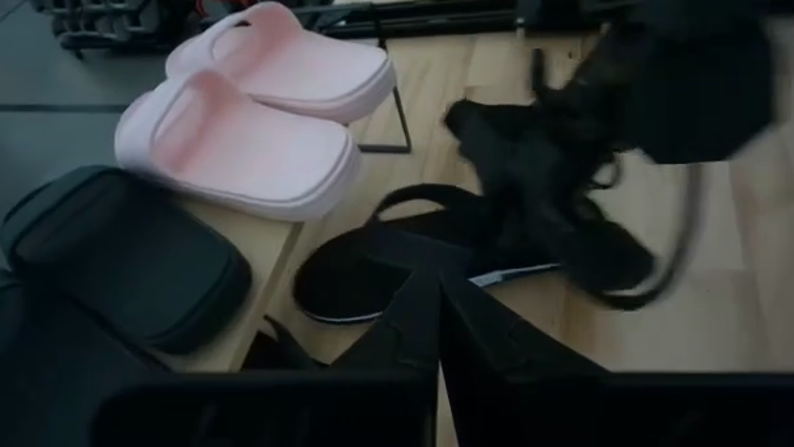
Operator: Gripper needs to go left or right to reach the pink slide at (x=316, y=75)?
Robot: Left
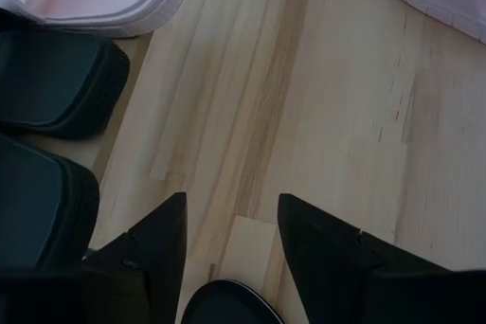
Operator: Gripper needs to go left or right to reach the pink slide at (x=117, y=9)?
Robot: Left
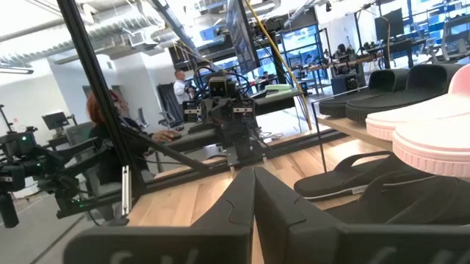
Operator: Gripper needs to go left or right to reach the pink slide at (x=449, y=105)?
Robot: Right
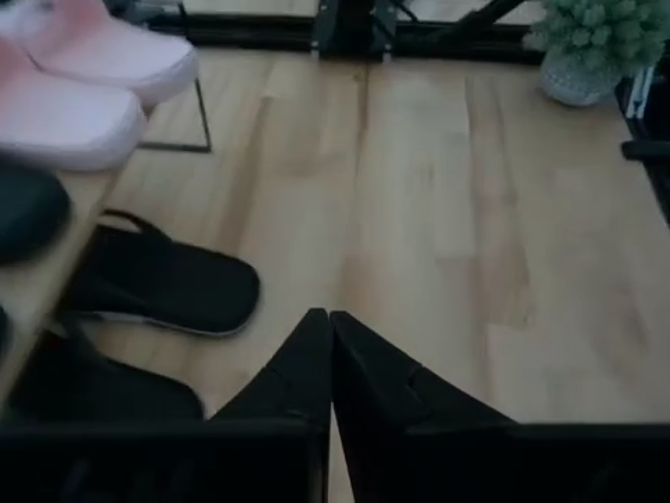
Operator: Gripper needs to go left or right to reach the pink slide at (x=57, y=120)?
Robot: Left
